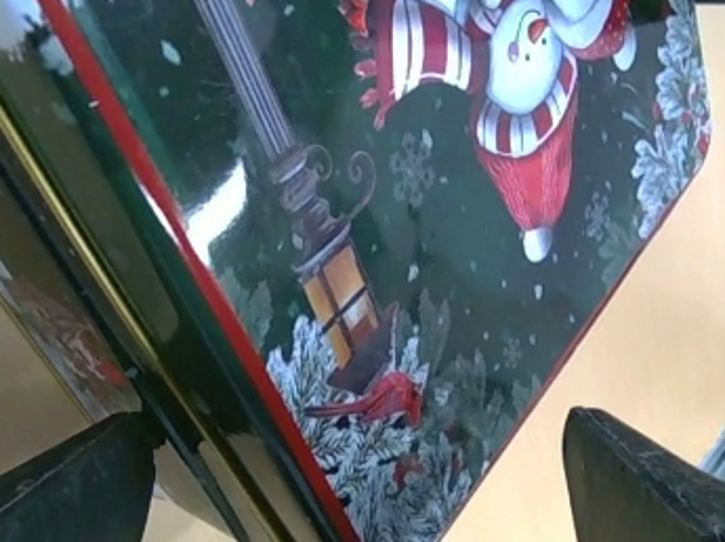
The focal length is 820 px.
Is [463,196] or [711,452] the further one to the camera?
[711,452]

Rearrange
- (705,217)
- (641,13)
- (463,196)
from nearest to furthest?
(463,196), (641,13), (705,217)

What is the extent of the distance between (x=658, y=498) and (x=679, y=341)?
0.963 ft

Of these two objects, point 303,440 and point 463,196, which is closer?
point 303,440

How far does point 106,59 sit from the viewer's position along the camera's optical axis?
94 mm

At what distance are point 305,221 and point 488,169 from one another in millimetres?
44

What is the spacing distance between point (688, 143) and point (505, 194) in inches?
3.20

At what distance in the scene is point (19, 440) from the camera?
0.163m

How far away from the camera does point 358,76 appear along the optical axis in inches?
4.79

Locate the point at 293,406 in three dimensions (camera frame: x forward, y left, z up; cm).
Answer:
(11.8, 1.0, -2.0)

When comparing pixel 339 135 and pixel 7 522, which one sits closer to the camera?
pixel 7 522

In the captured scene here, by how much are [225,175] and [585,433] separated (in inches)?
2.96

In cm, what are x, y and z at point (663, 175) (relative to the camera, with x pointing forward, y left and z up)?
(19.8, -7.3, 2.3)

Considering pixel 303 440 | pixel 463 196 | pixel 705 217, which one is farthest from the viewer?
pixel 705 217

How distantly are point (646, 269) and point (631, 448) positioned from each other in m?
0.238

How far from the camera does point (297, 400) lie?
0.387 feet

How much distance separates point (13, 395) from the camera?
162 millimetres

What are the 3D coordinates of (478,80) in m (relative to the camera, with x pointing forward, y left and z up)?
(0.142, -0.020, 0.032)

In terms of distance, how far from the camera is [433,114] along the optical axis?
13.5cm

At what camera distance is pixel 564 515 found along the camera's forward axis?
31.9 cm

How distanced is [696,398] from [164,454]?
0.316 m

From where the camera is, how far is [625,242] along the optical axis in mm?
187

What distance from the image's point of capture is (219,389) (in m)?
0.115
